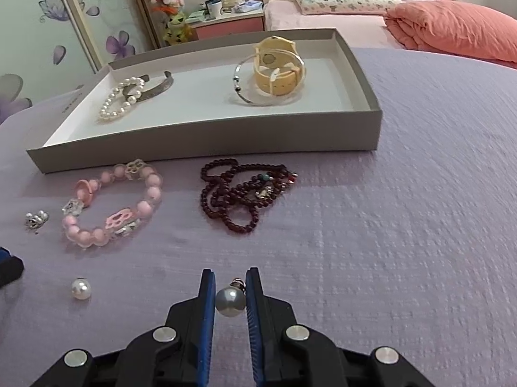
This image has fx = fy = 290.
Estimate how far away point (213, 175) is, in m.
0.211
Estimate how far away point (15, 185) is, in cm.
28.0
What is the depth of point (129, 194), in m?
0.217
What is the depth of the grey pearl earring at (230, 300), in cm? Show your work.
Real size ≈ 1.5 cm
Edge pixels: (230, 282), (230, 317)
Size in the image = 317 − 282 = 35 px
Depth = focal length × real size / size in the image = 290 × 1.5 / 35 = 12.4 cm
